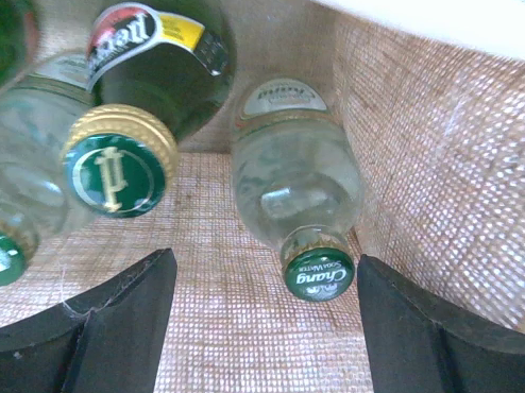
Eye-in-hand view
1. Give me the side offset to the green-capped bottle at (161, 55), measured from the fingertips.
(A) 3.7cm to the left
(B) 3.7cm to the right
(A)
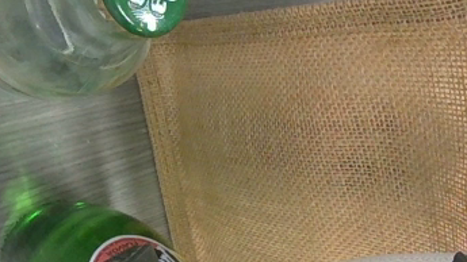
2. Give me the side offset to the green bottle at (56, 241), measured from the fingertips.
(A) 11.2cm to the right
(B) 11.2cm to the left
(B)
